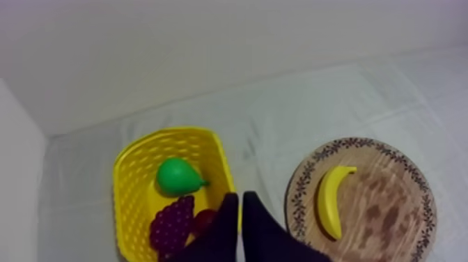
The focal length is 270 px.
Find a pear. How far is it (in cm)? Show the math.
Location: (177, 176)
Edge pixels: (161, 164), (190, 193)
Span in the image = √((190 - 161)² + (193 - 164)²) = 41 px
Physical span ≈ 7.7 cm
Distance = focal length · physical span / span in the image = 270 · 7.7 / 41 = 50.7 cm
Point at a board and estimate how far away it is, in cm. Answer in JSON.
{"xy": [393, 216], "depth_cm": 43.4}
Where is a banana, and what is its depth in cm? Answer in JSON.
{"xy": [330, 202], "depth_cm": 44.2}
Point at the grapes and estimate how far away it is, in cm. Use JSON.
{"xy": [170, 226], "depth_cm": 43.6}
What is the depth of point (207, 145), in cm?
48.0
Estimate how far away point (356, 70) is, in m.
0.693
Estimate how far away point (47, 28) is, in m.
0.444
